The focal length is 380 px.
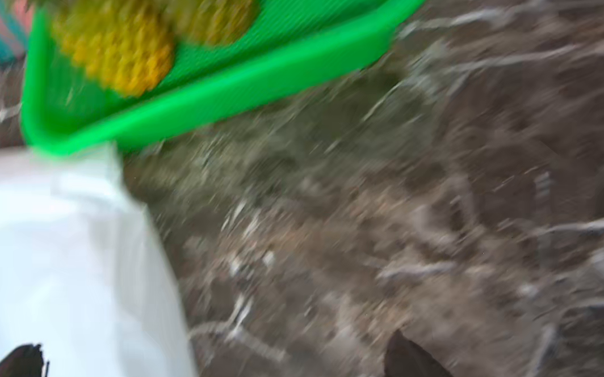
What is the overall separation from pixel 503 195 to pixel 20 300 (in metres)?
0.36

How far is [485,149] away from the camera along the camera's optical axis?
316mm

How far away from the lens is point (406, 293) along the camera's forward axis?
0.30m

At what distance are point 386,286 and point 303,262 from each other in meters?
0.06

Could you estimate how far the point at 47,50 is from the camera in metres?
0.36

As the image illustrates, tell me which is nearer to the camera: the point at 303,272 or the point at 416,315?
the point at 416,315

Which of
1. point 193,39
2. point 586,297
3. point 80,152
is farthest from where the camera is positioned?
point 193,39

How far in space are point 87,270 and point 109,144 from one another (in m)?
0.11

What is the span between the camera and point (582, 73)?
316 millimetres

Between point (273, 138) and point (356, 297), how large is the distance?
142 millimetres

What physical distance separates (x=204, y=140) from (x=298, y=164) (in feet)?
0.34

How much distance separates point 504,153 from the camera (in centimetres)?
31.3

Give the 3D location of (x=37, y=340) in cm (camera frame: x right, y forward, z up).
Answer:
(-19.6, 25.7, -10.7)

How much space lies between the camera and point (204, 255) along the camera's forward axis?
1.118 feet

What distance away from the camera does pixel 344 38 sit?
0.25 metres

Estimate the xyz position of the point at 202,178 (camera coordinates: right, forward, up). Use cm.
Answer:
(-9.8, 36.2, 0.8)

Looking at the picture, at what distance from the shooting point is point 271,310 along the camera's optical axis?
12.49 inches

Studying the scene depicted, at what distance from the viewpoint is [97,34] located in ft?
1.02

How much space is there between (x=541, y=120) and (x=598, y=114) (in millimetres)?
30

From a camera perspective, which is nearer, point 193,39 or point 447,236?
point 447,236

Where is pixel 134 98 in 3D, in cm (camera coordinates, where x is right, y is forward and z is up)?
(-19.3, 40.5, 9.6)

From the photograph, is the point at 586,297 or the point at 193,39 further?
the point at 193,39

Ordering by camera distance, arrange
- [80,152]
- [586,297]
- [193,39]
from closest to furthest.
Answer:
1. [586,297]
2. [80,152]
3. [193,39]
